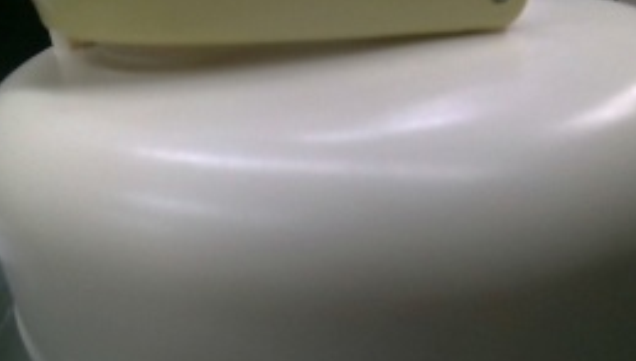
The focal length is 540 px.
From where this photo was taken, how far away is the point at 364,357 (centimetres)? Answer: 4.3
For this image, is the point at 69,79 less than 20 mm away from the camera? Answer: No.
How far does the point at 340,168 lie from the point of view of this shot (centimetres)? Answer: 4.4
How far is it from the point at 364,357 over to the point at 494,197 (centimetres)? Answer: 1.7
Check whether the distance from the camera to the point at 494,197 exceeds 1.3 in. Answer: Yes.
